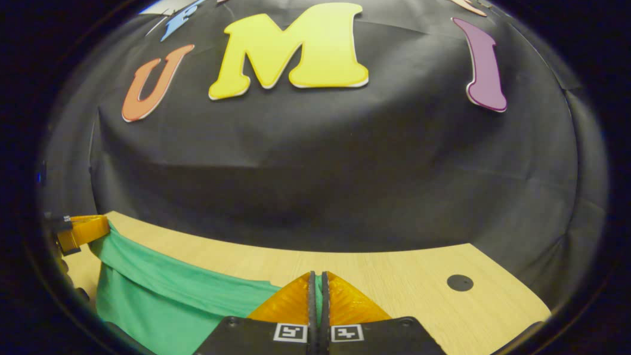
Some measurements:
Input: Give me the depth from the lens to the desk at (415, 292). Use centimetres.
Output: 21.9 centimetres
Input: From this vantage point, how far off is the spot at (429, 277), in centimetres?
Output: 24.8 centimetres
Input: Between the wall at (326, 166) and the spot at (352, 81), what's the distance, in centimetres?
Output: 19.3 centimetres
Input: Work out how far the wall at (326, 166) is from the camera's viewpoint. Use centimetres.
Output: 35.4 centimetres
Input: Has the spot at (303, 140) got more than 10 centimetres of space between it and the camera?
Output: yes
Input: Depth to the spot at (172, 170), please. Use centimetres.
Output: 38.2 centimetres
